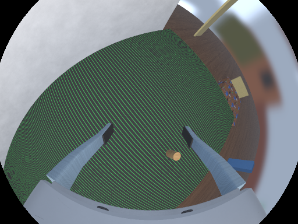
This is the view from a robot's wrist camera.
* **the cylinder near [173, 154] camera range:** 0.260 meters.
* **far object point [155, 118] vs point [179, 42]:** Point [179, 42].
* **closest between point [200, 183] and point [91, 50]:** Point [91, 50].
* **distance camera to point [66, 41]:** 0.179 meters.
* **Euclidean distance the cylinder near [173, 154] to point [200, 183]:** 1.452 meters.
